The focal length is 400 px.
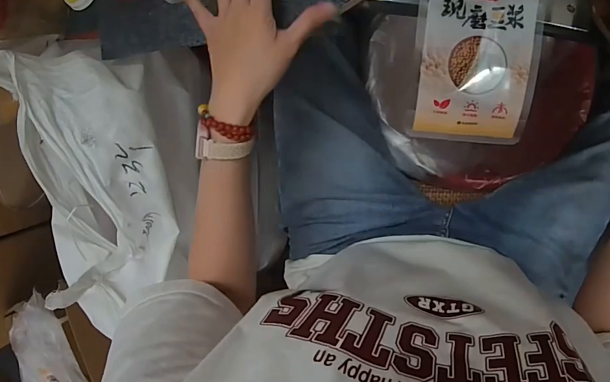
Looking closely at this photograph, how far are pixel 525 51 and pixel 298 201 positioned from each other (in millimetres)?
335

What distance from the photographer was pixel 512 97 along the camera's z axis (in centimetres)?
30.0

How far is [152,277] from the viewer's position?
529 mm

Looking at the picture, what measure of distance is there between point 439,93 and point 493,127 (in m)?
0.061

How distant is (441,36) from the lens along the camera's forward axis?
295 millimetres

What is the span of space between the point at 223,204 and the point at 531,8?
12.40 inches

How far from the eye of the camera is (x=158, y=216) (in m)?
0.502

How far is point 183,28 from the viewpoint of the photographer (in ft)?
1.298

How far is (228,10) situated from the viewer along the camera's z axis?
0.335 m

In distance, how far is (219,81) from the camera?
343 millimetres

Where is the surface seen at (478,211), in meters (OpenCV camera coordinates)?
(0.227, 0.031, 0.495)

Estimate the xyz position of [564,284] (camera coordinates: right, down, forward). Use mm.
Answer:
(335, 138, 444)

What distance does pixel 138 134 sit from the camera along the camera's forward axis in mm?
428

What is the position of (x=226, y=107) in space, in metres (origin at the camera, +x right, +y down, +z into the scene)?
(-0.070, -0.069, 0.337)

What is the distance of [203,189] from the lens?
365mm

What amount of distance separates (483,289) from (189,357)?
22.8 centimetres
